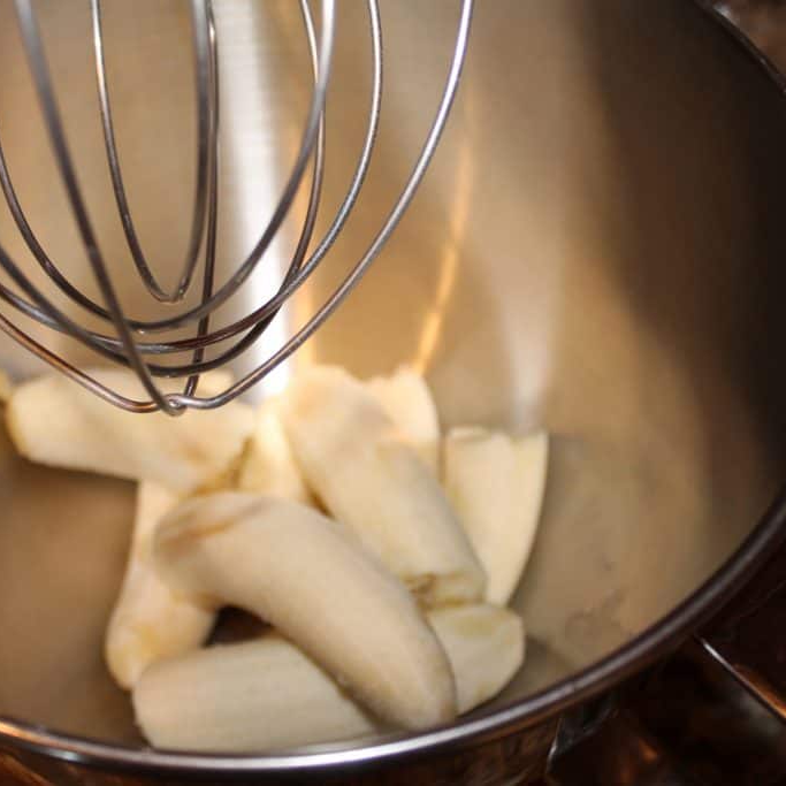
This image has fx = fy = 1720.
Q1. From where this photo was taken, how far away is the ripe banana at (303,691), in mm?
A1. around 431 millimetres

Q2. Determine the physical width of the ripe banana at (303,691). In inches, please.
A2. around 1.0 inches

